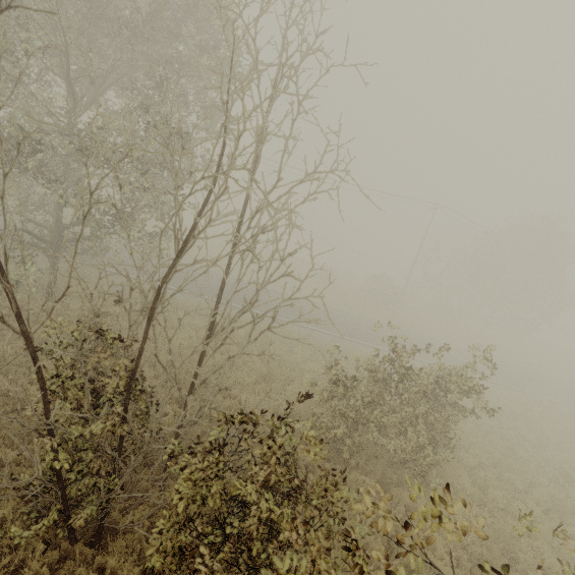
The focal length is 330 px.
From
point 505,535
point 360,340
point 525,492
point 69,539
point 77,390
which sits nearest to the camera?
point 77,390

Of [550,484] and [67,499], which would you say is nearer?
[67,499]

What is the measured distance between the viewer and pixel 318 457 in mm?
4047

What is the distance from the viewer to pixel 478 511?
9630mm

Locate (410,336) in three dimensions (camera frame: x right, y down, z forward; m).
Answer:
(10.46, 4.19, 27.19)

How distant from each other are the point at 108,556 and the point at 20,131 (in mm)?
10134

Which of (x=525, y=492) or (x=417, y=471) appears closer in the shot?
(x=417, y=471)

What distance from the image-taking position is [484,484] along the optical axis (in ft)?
36.4

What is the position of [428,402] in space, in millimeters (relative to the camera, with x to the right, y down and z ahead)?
(4243, 3458, 9522)

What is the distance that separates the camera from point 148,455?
5817 mm

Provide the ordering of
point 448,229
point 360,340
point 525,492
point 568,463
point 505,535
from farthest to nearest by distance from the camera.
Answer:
1. point 448,229
2. point 360,340
3. point 568,463
4. point 525,492
5. point 505,535

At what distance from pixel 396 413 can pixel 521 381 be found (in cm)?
2163

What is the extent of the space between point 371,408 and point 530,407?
55.2 ft

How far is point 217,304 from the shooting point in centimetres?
641

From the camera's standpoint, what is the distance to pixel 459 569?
24.0ft

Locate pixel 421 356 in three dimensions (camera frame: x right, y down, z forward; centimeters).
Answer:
(966, 500, 2296)

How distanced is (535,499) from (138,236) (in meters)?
17.3

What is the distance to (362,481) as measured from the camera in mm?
9357

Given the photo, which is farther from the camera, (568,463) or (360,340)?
(360,340)

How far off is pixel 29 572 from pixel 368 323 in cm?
2444

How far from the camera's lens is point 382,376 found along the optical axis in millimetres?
9811
